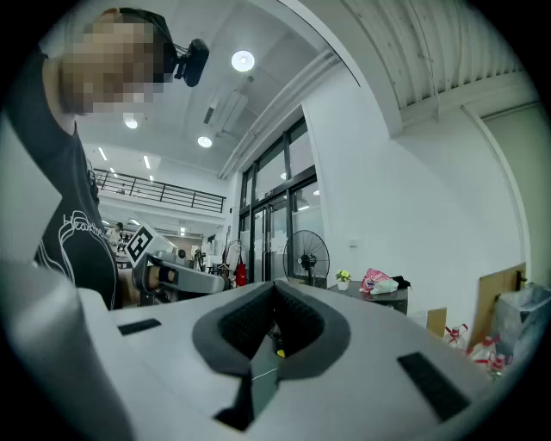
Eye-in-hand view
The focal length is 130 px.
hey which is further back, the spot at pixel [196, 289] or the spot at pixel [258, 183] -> spot at pixel [258, 183]
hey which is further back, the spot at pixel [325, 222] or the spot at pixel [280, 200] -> spot at pixel [280, 200]
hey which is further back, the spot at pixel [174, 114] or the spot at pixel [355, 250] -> spot at pixel [174, 114]
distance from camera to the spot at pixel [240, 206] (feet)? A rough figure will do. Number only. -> 16
